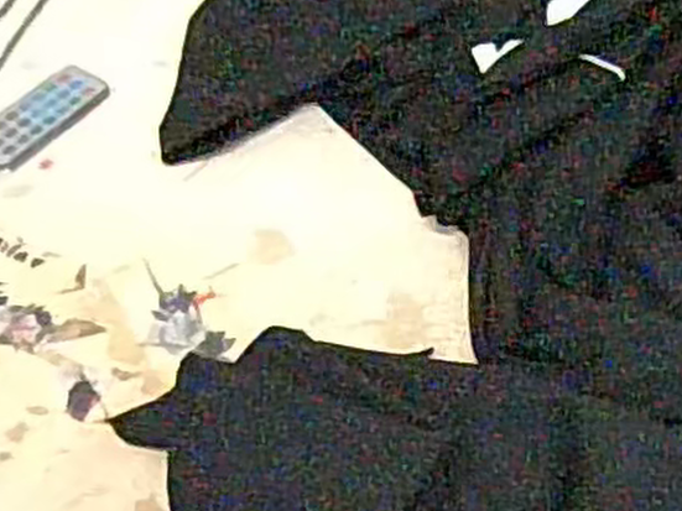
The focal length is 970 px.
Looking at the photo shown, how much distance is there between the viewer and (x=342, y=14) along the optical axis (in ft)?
1.928

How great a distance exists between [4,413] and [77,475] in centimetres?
5.7

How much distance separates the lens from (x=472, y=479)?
41.2 cm

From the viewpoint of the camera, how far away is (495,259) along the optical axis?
0.470 metres

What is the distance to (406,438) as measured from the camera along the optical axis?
42.5cm

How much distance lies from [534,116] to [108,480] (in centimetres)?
26.8

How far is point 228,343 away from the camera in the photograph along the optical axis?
48.3 cm

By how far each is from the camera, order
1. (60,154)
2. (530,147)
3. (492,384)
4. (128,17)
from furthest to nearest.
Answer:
(128,17) > (60,154) > (530,147) > (492,384)

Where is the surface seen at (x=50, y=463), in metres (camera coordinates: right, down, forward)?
(-0.130, 0.095, 0.460)

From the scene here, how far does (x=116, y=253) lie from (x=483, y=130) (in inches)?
8.13

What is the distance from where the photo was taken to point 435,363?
0.447m

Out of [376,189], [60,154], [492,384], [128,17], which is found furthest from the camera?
[128,17]

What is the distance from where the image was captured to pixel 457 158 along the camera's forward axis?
0.505 m

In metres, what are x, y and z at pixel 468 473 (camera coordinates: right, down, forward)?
(0.056, 0.094, 0.413)

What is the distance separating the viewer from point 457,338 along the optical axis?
0.467 metres

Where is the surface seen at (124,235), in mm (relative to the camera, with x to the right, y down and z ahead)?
(-115, -10, 551)

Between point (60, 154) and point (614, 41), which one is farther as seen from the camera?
point (60, 154)

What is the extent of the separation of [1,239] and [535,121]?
0.292 m

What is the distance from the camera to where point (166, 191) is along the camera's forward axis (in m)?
0.570

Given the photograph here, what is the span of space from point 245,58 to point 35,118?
0.126 meters

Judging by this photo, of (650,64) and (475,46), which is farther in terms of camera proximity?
(475,46)

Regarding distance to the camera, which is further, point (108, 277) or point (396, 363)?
point (108, 277)

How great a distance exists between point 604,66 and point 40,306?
313 mm
